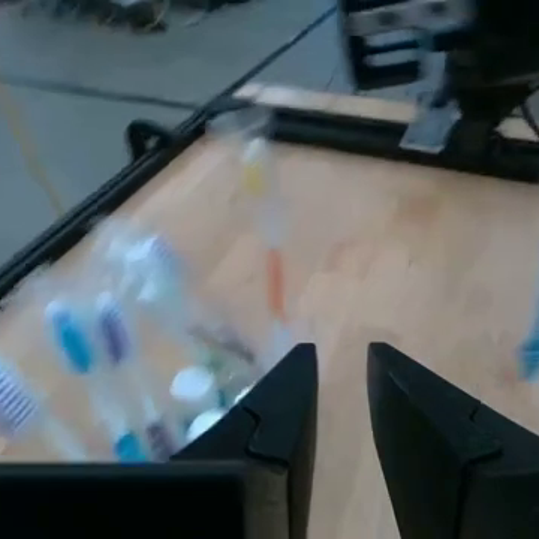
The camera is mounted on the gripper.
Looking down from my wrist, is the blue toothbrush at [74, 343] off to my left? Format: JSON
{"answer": true}
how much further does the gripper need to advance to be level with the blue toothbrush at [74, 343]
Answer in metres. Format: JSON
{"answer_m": 0.067}
